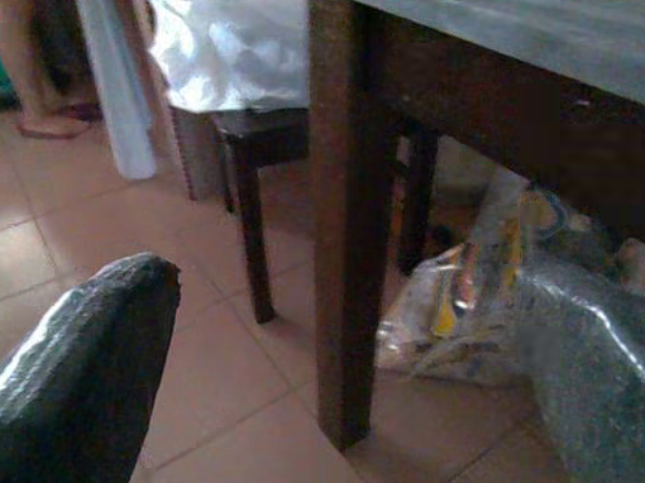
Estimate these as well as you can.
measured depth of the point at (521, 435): 33.4 in
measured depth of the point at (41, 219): 51.5 in
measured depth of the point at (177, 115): 47.9 in
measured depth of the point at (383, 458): 32.3 in
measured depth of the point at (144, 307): 3.3 in
